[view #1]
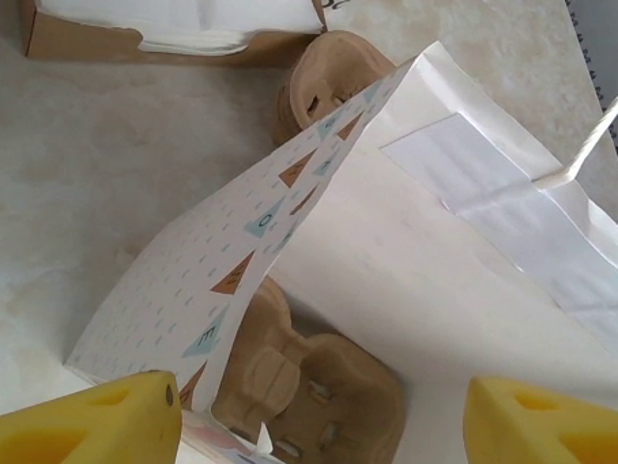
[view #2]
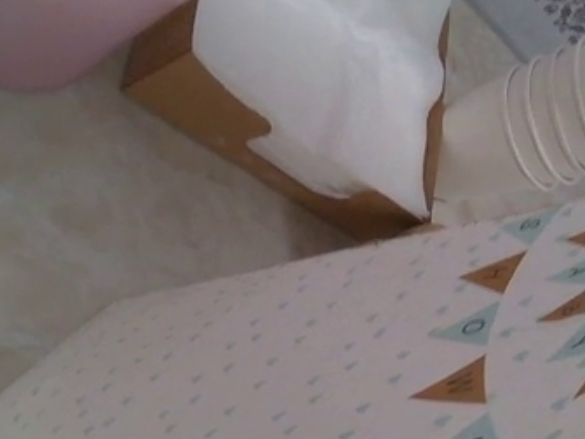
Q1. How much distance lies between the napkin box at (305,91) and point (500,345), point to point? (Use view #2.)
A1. Best guess: 29.1 centimetres.

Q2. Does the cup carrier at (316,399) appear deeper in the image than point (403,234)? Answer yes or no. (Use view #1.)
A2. yes

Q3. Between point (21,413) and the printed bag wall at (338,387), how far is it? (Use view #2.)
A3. About 14.4 centimetres.

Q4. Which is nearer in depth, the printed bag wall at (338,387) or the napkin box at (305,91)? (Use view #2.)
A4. The printed bag wall is the nearer one.

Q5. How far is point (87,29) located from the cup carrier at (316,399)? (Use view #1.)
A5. roughly 29.1 centimetres

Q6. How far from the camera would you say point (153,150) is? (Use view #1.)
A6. The camera is 37.8 centimetres from point (153,150).

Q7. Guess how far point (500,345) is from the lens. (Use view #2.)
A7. 13.5 centimetres from the camera.

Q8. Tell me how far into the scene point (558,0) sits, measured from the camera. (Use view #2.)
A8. 72.6 centimetres from the camera.

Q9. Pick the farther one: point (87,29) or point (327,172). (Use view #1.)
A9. My answer is point (87,29).

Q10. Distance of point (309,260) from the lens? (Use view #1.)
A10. 30.9 centimetres from the camera.

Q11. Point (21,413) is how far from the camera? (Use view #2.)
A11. The depth is 24.1 centimetres.

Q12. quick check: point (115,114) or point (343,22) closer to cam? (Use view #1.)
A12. Point (115,114) sits closer.

